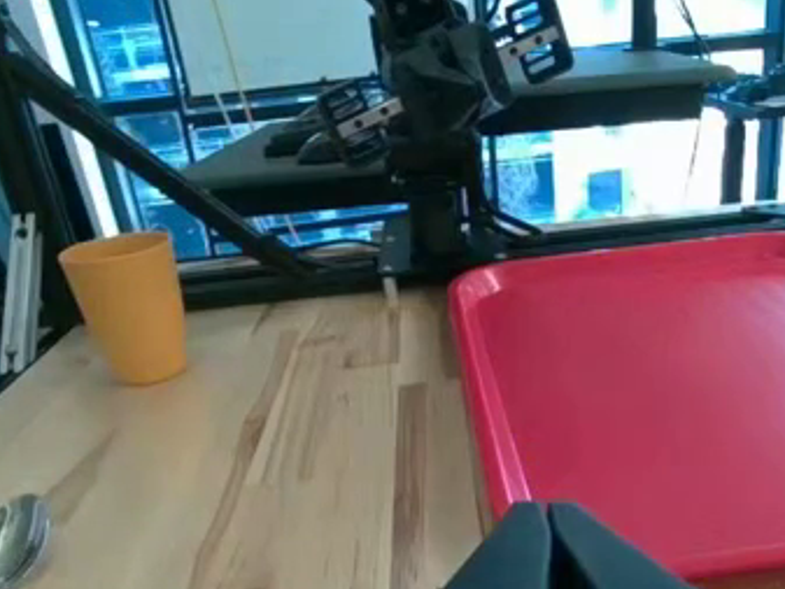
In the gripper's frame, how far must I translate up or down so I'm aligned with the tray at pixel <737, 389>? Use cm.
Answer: Down: 10.5 cm.
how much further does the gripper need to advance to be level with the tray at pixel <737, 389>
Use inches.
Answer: 14.1 in.
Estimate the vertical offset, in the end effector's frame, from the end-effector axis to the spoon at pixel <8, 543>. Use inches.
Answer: Down: 5.6 in.
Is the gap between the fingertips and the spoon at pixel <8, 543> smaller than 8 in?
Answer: No.
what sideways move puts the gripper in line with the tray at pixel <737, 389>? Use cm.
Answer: Right: 15.5 cm.
